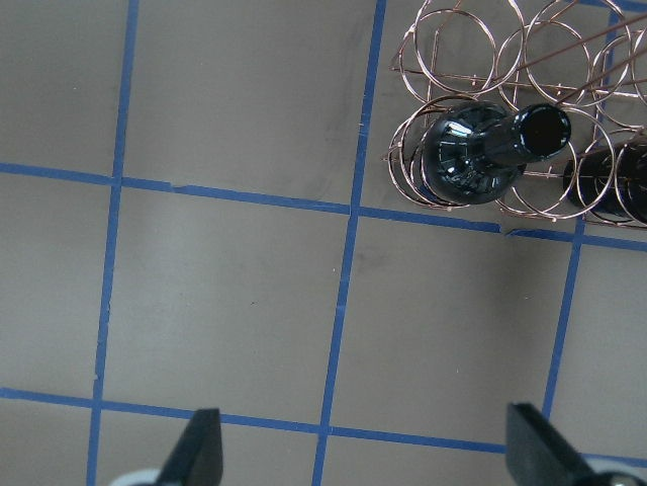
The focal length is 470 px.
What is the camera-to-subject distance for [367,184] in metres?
0.48

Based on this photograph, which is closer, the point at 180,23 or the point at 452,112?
the point at 452,112

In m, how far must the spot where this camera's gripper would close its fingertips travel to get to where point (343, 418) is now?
0.37

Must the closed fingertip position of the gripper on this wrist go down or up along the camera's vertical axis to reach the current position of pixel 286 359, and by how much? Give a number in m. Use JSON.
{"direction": "down", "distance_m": 0.068}

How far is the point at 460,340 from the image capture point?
1.641 ft

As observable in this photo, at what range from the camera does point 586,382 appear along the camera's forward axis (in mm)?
507

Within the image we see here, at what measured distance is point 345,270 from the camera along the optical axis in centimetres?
49.1

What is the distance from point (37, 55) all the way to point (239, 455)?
46.3cm

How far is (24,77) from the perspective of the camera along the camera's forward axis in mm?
465

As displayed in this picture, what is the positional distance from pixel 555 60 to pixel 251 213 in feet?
1.14

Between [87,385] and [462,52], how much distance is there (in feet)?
1.72

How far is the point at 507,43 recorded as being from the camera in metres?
0.47

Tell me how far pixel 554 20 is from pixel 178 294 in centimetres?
47.7

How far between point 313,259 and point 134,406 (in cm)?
25.0

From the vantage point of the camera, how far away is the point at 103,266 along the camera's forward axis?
0.49 m

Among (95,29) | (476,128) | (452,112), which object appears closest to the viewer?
(476,128)

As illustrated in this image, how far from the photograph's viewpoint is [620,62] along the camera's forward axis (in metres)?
0.48

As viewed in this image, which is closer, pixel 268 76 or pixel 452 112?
pixel 452 112

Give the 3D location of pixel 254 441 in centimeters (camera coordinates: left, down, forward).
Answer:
(8.2, 22.0, 50.8)

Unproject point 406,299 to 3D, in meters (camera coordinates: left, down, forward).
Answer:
(-0.082, 0.063, 0.495)

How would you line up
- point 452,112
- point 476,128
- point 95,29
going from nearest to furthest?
point 476,128
point 452,112
point 95,29

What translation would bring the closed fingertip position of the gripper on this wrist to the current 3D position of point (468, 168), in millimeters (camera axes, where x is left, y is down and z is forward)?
(-79, -106, 141)

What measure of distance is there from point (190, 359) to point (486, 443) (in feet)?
1.10

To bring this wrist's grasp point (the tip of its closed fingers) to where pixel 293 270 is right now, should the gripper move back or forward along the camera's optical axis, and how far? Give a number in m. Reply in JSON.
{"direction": "forward", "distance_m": 0.330}

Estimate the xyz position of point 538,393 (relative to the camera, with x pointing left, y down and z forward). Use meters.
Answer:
(-0.227, 0.167, 0.507)

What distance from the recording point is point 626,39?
1.555 feet
